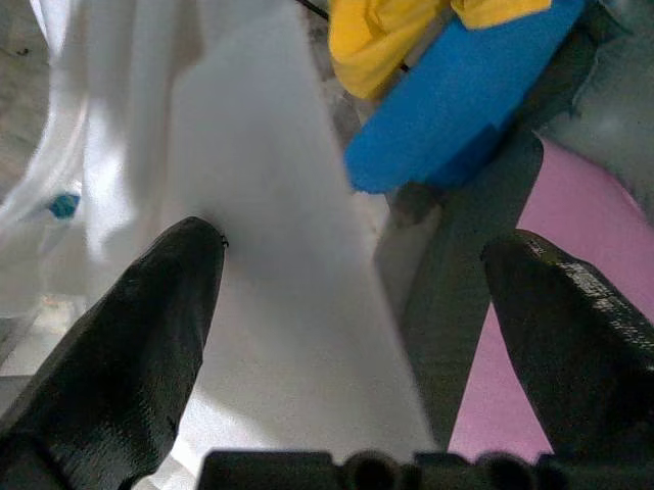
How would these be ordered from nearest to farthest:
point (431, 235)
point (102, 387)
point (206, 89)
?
point (102, 387) < point (206, 89) < point (431, 235)

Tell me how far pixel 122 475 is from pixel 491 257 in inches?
3.47

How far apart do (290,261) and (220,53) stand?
51mm

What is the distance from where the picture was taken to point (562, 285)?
0.249 feet

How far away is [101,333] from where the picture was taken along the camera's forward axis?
62mm

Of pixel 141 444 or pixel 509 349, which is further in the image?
pixel 509 349

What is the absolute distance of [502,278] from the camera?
3.82 inches

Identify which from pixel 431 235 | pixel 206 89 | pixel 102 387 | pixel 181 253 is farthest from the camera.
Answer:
pixel 431 235

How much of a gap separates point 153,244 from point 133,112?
4.8cm

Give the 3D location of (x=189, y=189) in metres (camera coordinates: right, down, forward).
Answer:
(-0.035, -0.013, 0.105)

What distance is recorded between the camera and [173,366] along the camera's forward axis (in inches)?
2.79

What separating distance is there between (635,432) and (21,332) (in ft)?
2.722

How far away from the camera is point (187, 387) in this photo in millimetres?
79

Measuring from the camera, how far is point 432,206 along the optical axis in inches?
42.71

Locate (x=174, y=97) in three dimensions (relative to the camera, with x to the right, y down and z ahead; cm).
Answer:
(-4.0, -3.8, 10.8)

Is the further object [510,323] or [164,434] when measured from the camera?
[510,323]

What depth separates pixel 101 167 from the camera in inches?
4.57

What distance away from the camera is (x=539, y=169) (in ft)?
2.050

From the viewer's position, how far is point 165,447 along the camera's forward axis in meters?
0.072

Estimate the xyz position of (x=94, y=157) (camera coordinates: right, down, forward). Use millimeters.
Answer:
(-65, -23, 116)

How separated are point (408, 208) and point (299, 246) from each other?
0.982 meters
